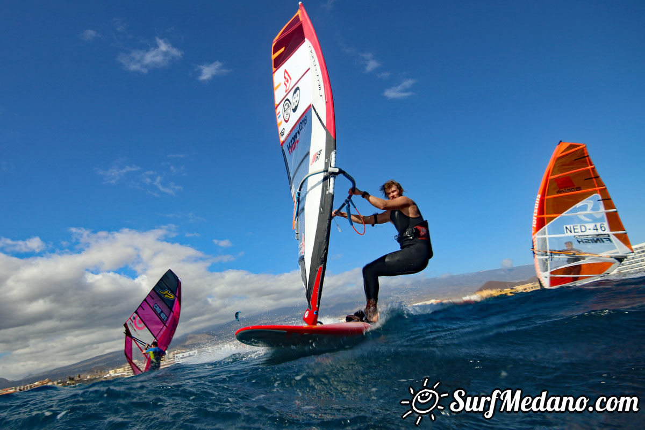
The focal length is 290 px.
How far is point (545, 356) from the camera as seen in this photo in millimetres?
2807

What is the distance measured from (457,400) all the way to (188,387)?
344 cm

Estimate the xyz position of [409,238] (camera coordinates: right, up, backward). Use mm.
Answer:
(1517, -409, -5000)

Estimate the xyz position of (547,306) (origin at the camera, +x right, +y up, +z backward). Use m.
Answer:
(4.40, -1.79, -5.58)

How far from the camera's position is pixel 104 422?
2805 mm

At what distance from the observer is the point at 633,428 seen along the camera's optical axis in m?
1.62

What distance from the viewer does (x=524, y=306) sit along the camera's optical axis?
20.5 feet

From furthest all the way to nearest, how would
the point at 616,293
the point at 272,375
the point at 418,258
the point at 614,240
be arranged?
the point at 614,240 > the point at 616,293 > the point at 418,258 > the point at 272,375

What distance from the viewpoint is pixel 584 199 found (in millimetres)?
11969

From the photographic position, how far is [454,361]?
3004 millimetres

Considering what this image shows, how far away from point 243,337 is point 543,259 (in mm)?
13867

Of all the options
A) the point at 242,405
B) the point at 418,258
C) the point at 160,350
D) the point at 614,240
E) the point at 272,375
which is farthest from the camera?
the point at 160,350

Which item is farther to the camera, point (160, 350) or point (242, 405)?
point (160, 350)

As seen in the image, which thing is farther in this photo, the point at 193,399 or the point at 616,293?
the point at 616,293

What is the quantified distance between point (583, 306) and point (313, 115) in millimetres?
5854

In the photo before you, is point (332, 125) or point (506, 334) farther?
point (332, 125)

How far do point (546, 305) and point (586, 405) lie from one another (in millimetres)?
4788

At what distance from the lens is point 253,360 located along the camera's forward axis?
16.9 ft

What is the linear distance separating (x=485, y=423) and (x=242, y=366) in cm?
409

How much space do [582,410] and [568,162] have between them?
45.7ft

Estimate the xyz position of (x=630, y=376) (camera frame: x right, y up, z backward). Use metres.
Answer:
(2.34, -1.23, -2.17)

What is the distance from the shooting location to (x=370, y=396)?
2.49 m

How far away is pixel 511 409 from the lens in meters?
2.05
